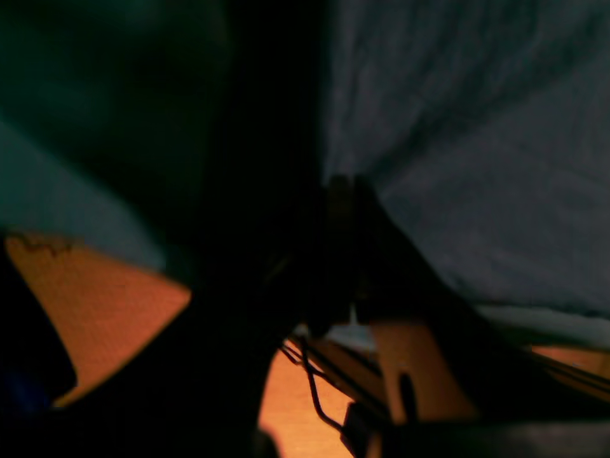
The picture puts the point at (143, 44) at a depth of 10.0cm.
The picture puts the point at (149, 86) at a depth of 10.3cm.
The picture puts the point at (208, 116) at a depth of 11.0cm.
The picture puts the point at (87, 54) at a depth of 9.6cm.
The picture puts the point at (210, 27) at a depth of 10.7cm.
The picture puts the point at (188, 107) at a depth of 10.8cm.
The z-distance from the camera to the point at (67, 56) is 9.4cm.
